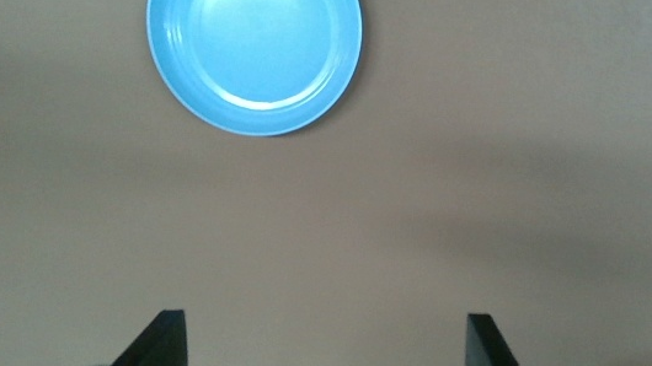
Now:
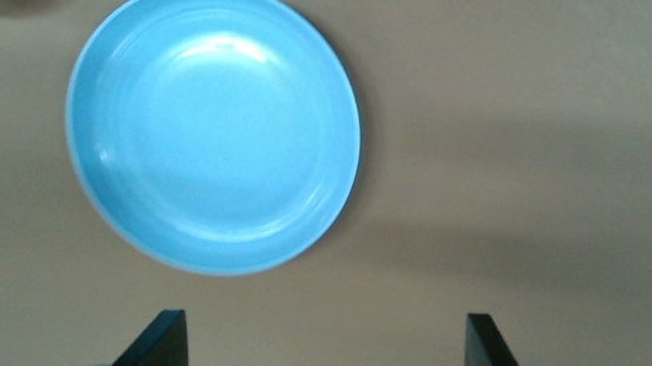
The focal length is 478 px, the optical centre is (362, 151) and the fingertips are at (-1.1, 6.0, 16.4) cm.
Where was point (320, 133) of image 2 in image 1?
[332, 33]
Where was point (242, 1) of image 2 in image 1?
out of view
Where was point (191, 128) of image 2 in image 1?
[236, 22]
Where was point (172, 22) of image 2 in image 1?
out of view
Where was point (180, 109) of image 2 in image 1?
[229, 8]
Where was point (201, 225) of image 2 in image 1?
[234, 93]
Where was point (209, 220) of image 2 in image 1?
[241, 91]
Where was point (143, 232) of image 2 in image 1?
[189, 94]
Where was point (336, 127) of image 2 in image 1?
[344, 29]
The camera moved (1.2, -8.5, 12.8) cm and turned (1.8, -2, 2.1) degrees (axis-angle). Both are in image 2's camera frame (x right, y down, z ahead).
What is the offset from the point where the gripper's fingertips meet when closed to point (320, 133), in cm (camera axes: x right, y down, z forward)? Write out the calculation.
Match in image 1: (332, 33)
Lens distortion: small
Corrected for the turn = (332, 33) rotated by (-1.8, 2, -2.1) degrees = (345, 50)
Disparity in y = 50 - 133 = -83 px
Pixels from centre = 50 - 151 = -101 px
Depth = (focal length * move down - pixels from centre * move ahead) / disparity = (478 * (-8.5) - (-101) * 12.8) / (-83) = (-4063 - (-1292.8)) / (-83) = -2770.2 / (-83) = 33.4 cm
Right of the camera = (x - centre x) * depth / focal length = (320 - 362) * 33.4 / 478 = -2.9 cm
Down from the camera = (y - centre y) * depth / focal length = (133 - 151) * 33.4 / 478 = -1.3 cm
Offset = (right, down, depth) - fingertips = (-2.9, -1.3, 33.4) - (-1.1, 6.0, 16.4) = (-1.8, -7.3, 17.0) cm
Between the fingers? no
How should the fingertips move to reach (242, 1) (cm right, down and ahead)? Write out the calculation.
Match in image 1: out of view, so can't triangulate
Estimated depth ≈ 30.6 cm
Right of the camera = (x - centre x) * depth / focal length = (242 - 362) * 30.6 / 478 = -7.7 cm
Down from the camera = (y - centre y) * depth / focal length = (1 - 151) * 30.6 / 478 = -9.6 cm
Offset = (right, down, depth) - fingertips = (-7.7, -9.6, 30.6) - (-1.1, 6.0, 16.4) = (-6.6, -15.6, 14.2) cm
Between the fingers? no
